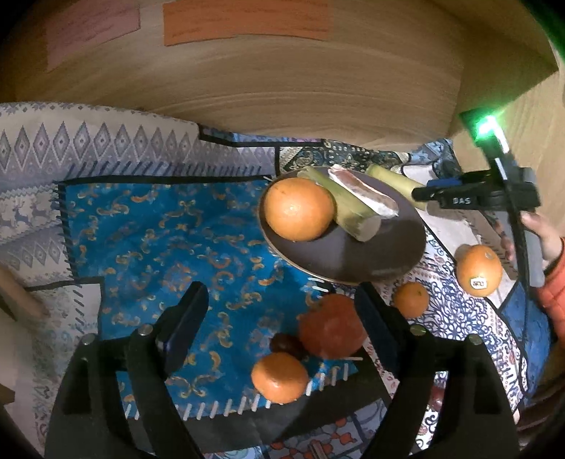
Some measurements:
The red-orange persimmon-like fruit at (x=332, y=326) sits 132 mm from the camera.
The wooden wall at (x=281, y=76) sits 234 mm from the camera.
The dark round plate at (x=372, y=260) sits 209 mm from the camera.
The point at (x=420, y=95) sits 286 mm from the camera.
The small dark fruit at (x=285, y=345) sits 145 mm from the camera.
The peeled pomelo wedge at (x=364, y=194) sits 247 mm from the camera.
